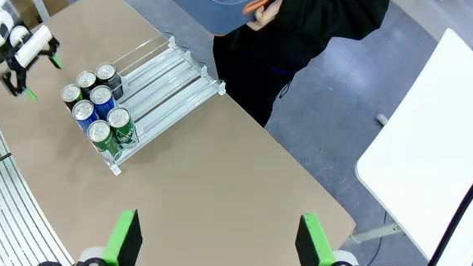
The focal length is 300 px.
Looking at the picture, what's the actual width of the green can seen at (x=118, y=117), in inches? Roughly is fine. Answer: 2
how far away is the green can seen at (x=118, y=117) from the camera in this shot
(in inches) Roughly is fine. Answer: 24
